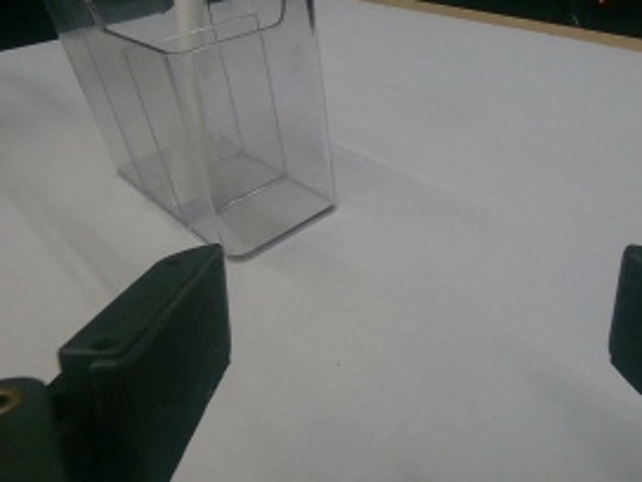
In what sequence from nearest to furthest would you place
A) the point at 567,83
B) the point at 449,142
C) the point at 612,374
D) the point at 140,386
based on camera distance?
the point at 140,386, the point at 612,374, the point at 449,142, the point at 567,83

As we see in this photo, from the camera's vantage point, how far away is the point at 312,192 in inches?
9.08

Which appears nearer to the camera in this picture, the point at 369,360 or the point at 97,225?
the point at 369,360

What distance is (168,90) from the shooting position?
18.0cm

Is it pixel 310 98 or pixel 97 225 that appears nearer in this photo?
pixel 310 98

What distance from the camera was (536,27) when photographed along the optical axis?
50.8cm

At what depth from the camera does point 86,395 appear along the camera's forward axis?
0.206ft

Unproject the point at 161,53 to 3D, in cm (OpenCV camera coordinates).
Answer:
(-5.1, -6.0, 16.9)

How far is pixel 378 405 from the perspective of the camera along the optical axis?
0.505 ft

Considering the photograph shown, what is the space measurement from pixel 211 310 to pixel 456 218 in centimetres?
16.4

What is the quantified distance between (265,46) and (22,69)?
397mm

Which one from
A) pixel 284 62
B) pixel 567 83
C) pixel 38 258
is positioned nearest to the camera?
pixel 284 62

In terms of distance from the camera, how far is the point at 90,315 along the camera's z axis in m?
0.204

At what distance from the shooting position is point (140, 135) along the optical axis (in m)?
0.228

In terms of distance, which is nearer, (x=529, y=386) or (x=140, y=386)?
(x=140, y=386)

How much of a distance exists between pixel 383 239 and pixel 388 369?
0.229 feet

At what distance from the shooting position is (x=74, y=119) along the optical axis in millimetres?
370

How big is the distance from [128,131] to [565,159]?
0.214 meters

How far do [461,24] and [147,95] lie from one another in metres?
0.369

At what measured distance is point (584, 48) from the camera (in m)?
0.388

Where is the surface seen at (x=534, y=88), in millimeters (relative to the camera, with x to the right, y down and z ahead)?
(144, -103, 335)

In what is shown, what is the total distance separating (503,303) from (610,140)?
14.9 cm

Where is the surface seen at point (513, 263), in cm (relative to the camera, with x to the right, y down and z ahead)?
(7.6, 0.9, 19.8)
